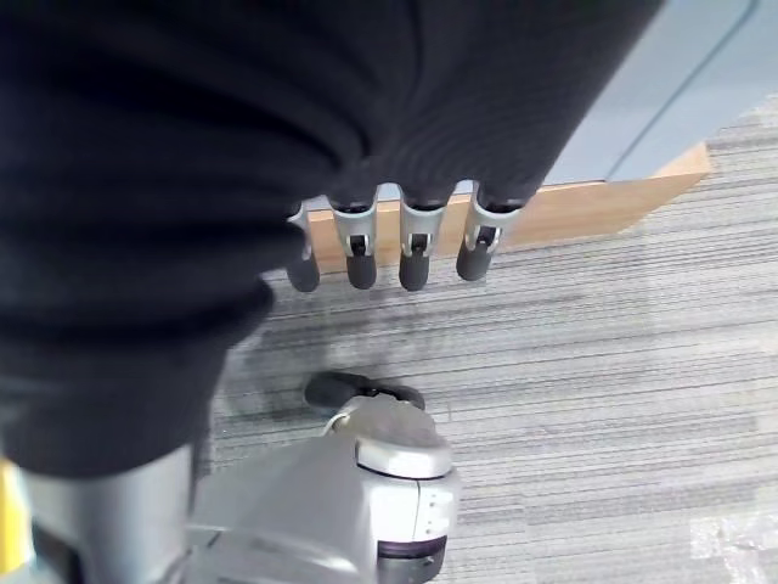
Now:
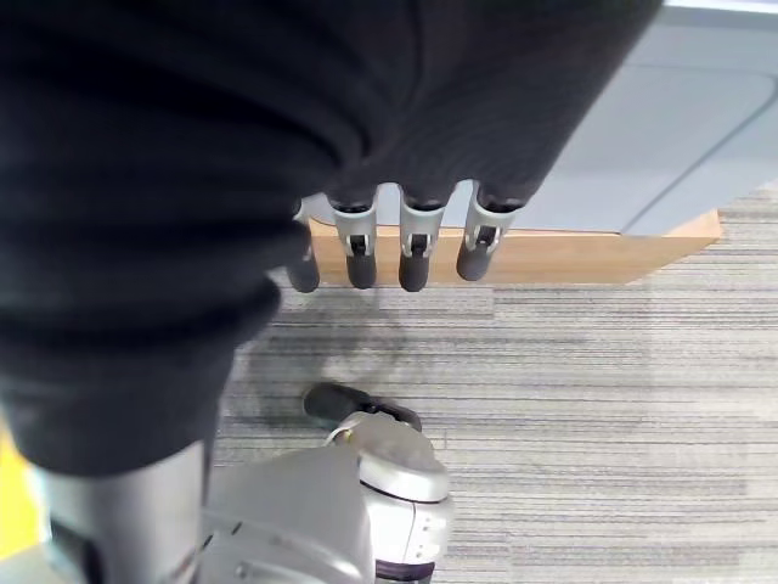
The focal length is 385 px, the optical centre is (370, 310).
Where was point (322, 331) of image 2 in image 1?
[314, 320]
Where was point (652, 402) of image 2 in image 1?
[654, 349]
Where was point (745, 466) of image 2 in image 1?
[754, 402]
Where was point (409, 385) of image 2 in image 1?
[407, 363]
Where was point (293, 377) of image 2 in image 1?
[290, 370]
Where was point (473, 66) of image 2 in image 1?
on the gripper
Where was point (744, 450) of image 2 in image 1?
[752, 387]
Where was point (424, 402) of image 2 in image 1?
[425, 378]
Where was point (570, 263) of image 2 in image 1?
[558, 219]
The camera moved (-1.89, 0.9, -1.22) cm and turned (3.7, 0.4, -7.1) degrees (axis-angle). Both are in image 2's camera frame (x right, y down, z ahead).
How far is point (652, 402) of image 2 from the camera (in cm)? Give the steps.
Match in image 1: (654, 349)
Lens distortion: small
With the camera's turn undone = (654, 349) rotated by (-3.7, -0.4, 7.1) degrees = (645, 409)
Parallax in x = 645 - 652 = -7 px, too small to triangulate
Depth: about 56.4 cm
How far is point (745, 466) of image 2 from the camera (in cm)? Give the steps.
Match in image 1: (754, 402)
Lens distortion: small
With the camera's turn undone = (754, 402) rotated by (-3.7, -0.4, 7.1) degrees = (741, 476)
Parallax in y = 476 - 466 = 10 px
Pixels from centre = 476 - 310 = 166 px
Depth = (focal length * move down - pixels from centre * move ahead) / parallax = (385 * 0.9 - 166 * (-1.22)) / 10 = (346.5 - (-202.52)) / 10 = 549.02 / 10 = 54.9 cm
